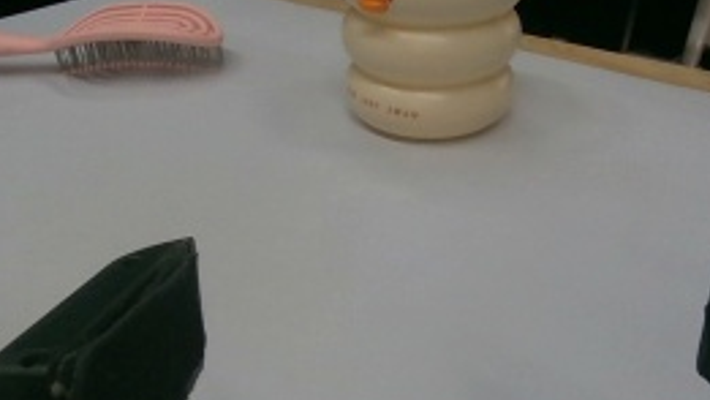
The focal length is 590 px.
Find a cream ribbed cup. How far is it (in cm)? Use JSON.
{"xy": [433, 31], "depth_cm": 30.2}
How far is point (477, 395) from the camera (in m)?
0.199
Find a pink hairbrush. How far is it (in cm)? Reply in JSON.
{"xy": [74, 42], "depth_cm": 41.1}
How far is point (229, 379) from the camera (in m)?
0.205
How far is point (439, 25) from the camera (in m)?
0.300
